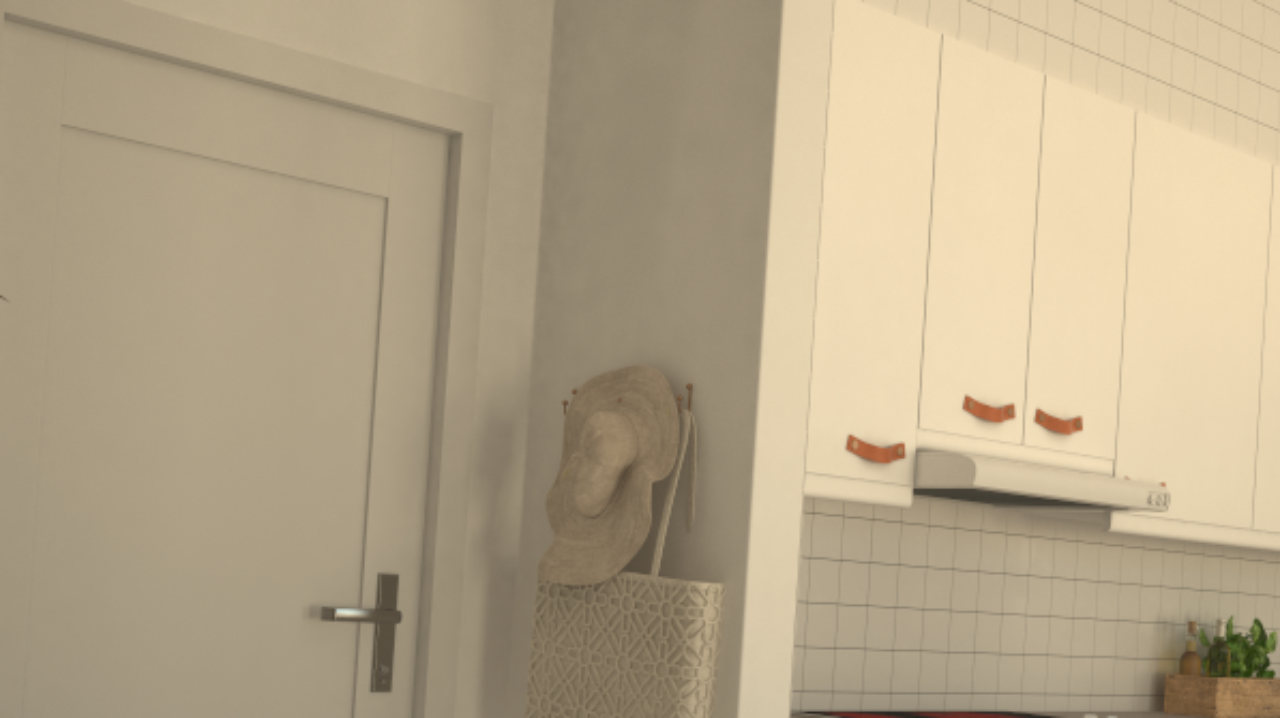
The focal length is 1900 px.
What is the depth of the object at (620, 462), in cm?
327.1
